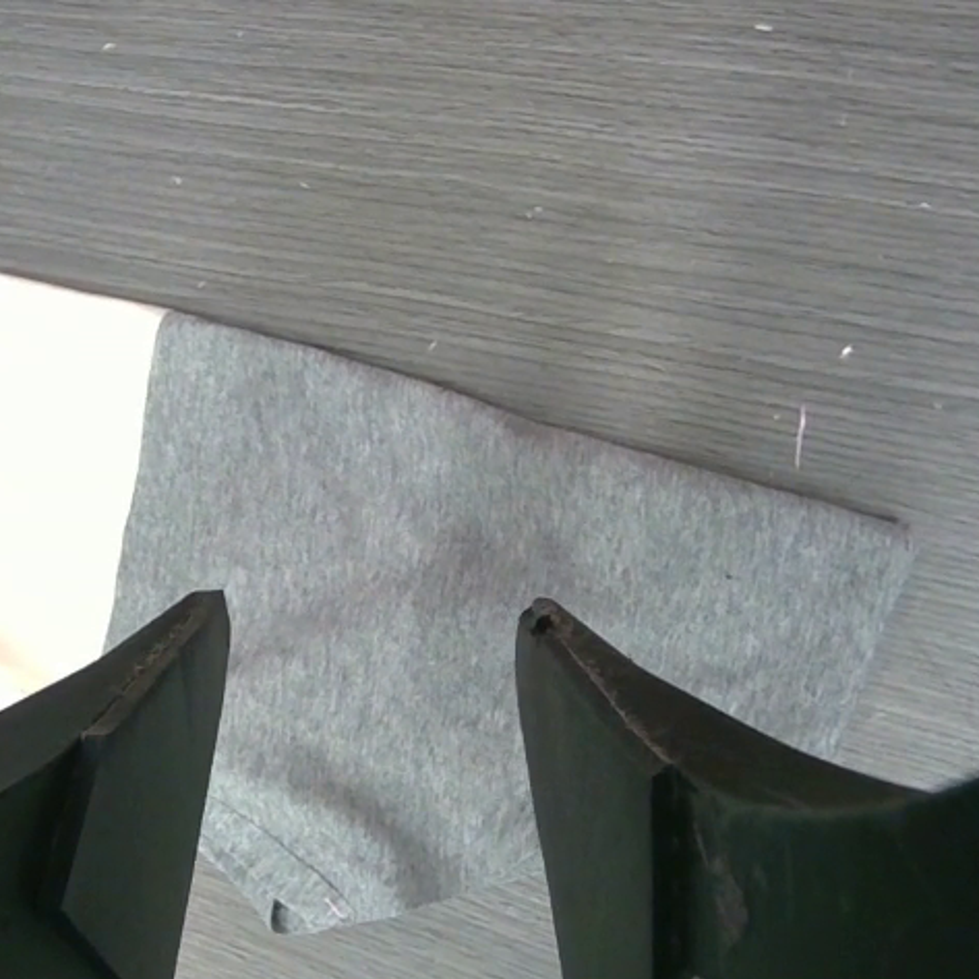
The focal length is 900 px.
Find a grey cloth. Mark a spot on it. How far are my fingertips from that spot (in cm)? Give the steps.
Where the fingertips would meet: pixel (364, 616), depth: about 14.9 cm
Grey cloth: pixel (352, 497), depth: about 27.7 cm
Ahead = object depth - fingertip depth = 27.7 - 14.9 = 12.8 cm
Right of the fingertips: about -0.6 cm
Down from the fingertips: about -2.1 cm
Straight-line distance = sqrt(ahead^2 + right^2 + down^2) = sqrt(12.8^2 + (-0.6)^2 + (-2.1)^2) = 13.0 cm
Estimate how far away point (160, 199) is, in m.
0.293
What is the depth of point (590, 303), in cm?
25.5
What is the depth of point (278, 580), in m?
0.283
